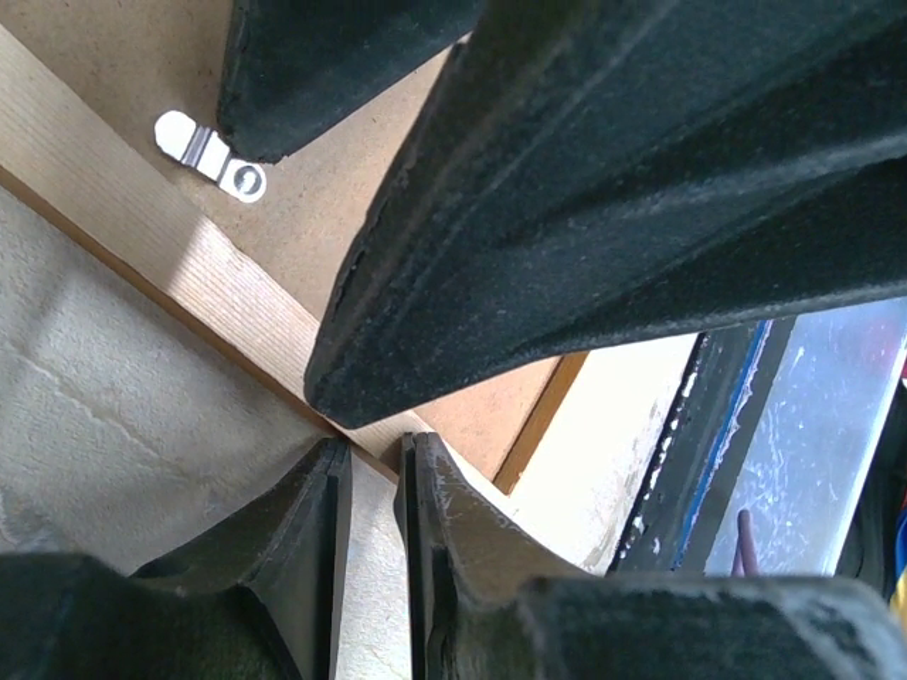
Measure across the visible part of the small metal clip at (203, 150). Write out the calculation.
Physical size ≈ 2.3 cm
Opposite edges: (158, 122), (264, 189)
Size in the image = √((264 - 158)² + (189 - 122)²) = 125 px
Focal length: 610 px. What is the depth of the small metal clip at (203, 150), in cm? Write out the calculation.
Depth = focal length · physical size / size in the image = 610 · 2.3 / 125 = 11.2 cm
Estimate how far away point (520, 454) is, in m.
0.19
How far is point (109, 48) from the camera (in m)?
0.10
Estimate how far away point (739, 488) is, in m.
0.38
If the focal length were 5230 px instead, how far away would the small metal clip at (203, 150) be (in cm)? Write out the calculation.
Depth = focal length · physical size / size in the image = 5230 · 2.3 / 125 = 96.2 cm
